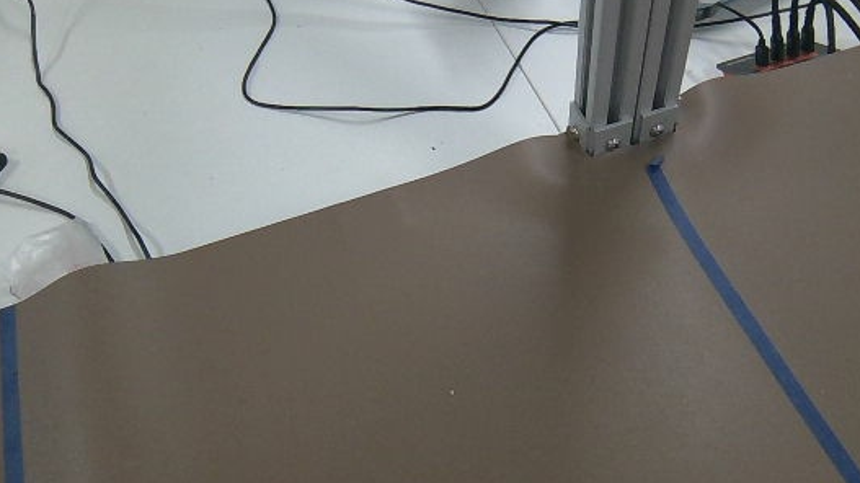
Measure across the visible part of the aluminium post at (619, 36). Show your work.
Actual size ≈ 6.6 cm
Edge pixels: (579, 33), (688, 43)
Size in the image = √((688 - 579)² + (43 - 33)²) = 109 px
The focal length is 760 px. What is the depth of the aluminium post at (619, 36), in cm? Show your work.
Distance = focal length × actual size / size in the image = 760 × 6.6 / 109 = 46.0 cm
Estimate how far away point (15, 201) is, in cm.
63.4
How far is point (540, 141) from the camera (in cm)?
50.3
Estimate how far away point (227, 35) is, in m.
0.74
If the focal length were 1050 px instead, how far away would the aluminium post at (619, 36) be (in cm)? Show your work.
Distance = focal length × actual size / size in the image = 1050 × 6.6 / 109 = 63.6 cm
